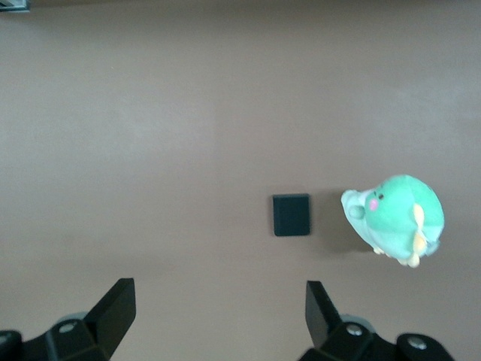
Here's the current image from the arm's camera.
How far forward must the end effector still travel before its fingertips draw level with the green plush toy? About 9.4 inches
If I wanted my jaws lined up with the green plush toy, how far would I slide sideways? 9.0 inches to the right
